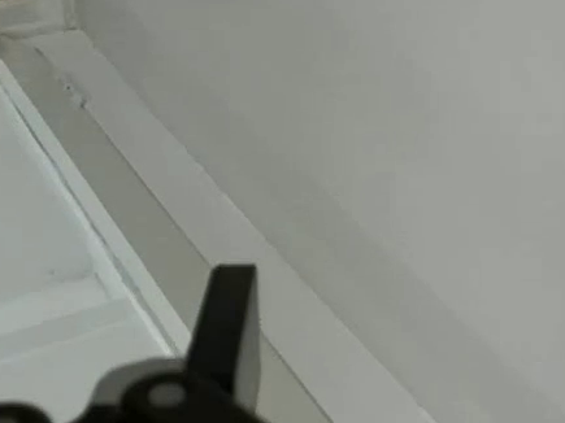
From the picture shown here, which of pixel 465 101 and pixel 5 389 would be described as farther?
pixel 5 389

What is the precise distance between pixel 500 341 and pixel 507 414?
3.8 cm

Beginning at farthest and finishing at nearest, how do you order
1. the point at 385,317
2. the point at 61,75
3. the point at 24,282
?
the point at 61,75 → the point at 24,282 → the point at 385,317

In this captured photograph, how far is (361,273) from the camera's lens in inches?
20.85

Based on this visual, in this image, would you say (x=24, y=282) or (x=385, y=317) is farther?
(x=24, y=282)

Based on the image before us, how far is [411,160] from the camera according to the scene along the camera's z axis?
1.459 feet

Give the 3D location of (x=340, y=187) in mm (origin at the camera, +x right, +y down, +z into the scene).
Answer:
(32, -13, 523)

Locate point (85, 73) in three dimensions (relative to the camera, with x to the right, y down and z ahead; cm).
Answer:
(-18.0, -12.7, 88.1)

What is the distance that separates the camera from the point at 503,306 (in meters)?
0.408

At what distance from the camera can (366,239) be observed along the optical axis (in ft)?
1.678

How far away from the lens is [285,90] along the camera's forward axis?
1.820ft

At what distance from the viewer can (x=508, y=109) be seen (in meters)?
0.367

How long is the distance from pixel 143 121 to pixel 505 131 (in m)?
0.476

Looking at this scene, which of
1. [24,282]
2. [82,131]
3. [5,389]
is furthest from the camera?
[82,131]

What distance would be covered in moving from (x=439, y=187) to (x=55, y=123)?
451 mm

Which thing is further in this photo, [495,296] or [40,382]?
[40,382]

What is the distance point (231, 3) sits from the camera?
0.589m

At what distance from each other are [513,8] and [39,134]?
0.548m

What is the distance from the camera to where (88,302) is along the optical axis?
0.665 m

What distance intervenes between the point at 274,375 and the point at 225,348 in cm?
42.9

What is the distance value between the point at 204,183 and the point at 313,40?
0.234 meters

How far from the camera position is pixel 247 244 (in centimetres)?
65.0

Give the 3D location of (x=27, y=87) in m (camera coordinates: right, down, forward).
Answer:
(-0.225, -0.111, 0.855)
